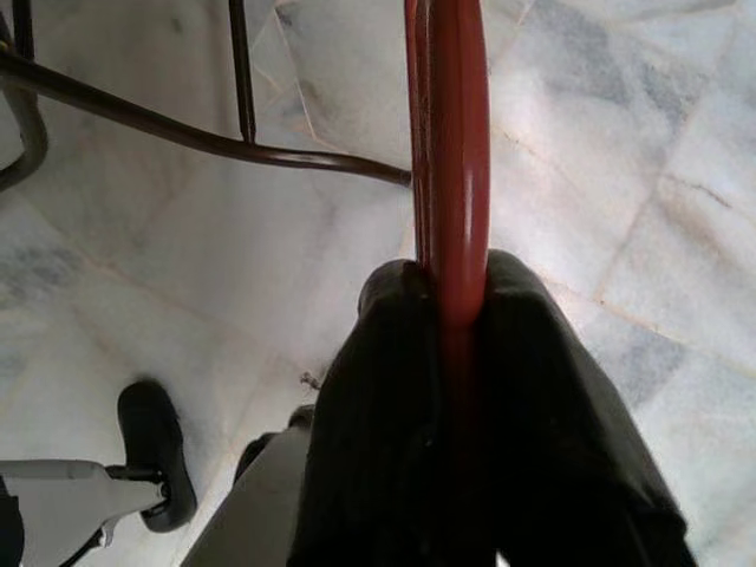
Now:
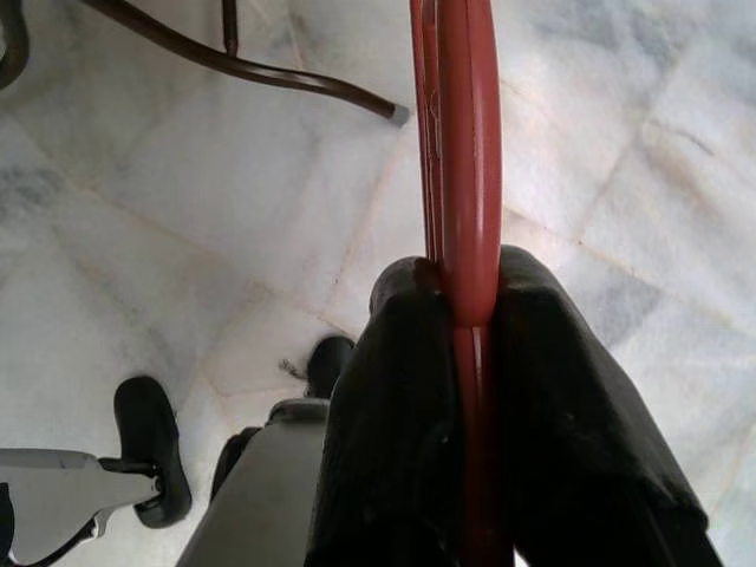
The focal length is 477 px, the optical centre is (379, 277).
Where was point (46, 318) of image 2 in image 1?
[69, 400]
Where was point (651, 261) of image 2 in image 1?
[674, 318]
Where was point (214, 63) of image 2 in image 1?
[233, 153]
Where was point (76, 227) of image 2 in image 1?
[94, 306]
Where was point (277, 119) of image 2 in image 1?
[292, 189]
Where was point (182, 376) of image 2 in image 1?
[209, 454]
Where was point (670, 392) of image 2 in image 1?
[699, 449]
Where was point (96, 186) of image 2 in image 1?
[113, 263]
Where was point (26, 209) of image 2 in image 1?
[44, 290]
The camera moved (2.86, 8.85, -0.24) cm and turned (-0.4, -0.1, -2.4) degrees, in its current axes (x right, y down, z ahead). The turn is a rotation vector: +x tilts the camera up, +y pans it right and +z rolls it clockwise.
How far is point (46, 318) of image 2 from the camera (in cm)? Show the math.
Same point in image 1: (69, 400)
Lens distortion: small
Corrected for the turn = (69, 400) rotated by (0.4, 0.1, 2.4) degrees = (66, 383)
Shift in y = 383 - 318 = 65 px
Pixels from centre = 383 - 277 = 106 px
Depth = (focal length * move down - pixels from centre * move ahead) / shift = (477 * 8.85 - 106 * (-0.24)) / 65 = (4221.45 - (-25.44)) / 65 = 4246.89 / 65 = 65.3 cm
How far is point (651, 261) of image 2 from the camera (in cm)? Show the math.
Same point in image 1: (674, 318)
Lens distortion: small
Corrected for the turn = (674, 318) rotated by (0.4, 0.1, 2.4) degrees = (673, 327)
Shift in y = 327 - 261 = 66 px
Pixels from centre = 327 - 277 = 50 px
Depth = (focal length * move down - pixels from centre * move ahead) / shift = (477 * 8.85 - 50 * (-0.24)) / 66 = (4221.45 - (-12)) / 66 = 4233.45 / 66 = 64.1 cm
